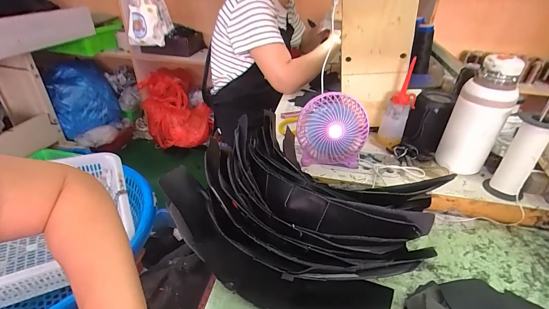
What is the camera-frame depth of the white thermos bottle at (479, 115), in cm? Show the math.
Edge pixels: (512, 55), (449, 171)
True size parallel to the image plane ≈ 23.4 cm
Apparent size = √((512 - 449)² + (171 - 55)²) = 132 px
Focal length ≈ 290 px
Distance = focal length × true size / apparent size = 290 × 23.4 / 132 = 51.4 cm
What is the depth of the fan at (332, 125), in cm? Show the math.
Edge pixels: (332, 91), (332, 165)
True size parallel to the image plane ≈ 14.3 cm
Apparent size = 165 - 91 = 74 px
Distance = focal length × true size / apparent size = 290 × 14.3 / 74 = 56.0 cm
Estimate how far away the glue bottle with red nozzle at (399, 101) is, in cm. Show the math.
Edge pixels: (416, 56), (384, 147)
True size parallel to the image plane ≈ 19.8 cm
Apparent size = √((416 - 384)² + (147 - 56)²) = 96 px
Distance = focal length × true size / apparent size = 290 × 19.8 / 96 = 59.8 cm
